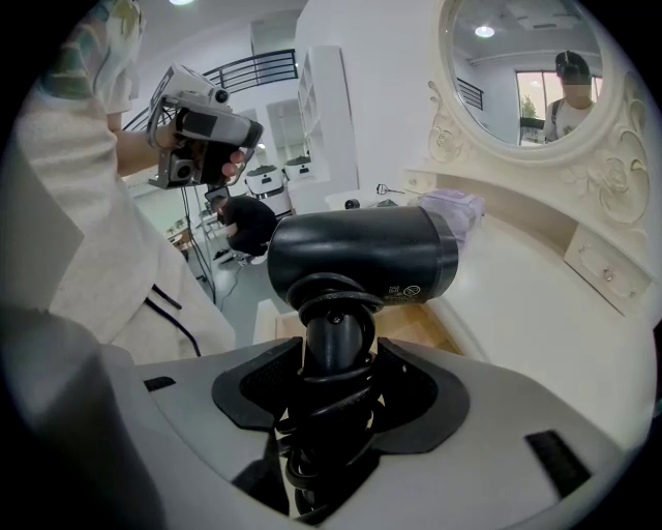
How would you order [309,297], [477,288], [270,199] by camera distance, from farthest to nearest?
[270,199]
[477,288]
[309,297]

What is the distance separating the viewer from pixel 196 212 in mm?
2989

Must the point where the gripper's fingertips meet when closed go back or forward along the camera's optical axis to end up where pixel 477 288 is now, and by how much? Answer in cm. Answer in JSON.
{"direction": "forward", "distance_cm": 3.4}

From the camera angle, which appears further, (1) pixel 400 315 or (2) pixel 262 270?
(2) pixel 262 270

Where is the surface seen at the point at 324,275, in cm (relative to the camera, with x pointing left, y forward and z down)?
(0.8, 9.7, 0.7)

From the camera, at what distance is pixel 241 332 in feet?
3.419

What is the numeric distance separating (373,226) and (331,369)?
0.094 metres

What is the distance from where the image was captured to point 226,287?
1.496 meters

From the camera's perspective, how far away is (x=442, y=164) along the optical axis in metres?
0.438

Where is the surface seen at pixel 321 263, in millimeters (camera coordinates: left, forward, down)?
(10, 99, 0)

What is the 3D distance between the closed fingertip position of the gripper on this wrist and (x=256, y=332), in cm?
12.9

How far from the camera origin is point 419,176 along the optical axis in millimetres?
447

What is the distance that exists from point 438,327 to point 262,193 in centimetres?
280.0

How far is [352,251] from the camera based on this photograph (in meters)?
0.097

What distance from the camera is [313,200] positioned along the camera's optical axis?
4.285 ft

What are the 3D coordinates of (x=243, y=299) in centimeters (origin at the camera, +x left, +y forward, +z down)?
(87.4, 131.5, 33.3)

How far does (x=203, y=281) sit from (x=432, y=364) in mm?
2358

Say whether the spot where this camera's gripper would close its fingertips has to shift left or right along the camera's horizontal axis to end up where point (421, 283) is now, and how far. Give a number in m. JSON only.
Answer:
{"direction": "right", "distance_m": 0.064}

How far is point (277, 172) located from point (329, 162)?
160.1cm

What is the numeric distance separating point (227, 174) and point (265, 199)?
2.626 m

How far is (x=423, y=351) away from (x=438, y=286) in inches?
1.79

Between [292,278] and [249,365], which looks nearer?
[249,365]

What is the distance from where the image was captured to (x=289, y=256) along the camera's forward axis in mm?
100

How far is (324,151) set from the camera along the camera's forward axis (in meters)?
1.117

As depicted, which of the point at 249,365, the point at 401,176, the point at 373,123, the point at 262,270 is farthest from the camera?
the point at 262,270

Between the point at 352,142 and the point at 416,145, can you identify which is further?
the point at 352,142

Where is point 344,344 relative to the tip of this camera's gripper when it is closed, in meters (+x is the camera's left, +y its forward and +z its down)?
(-0.012, -0.015, -0.003)
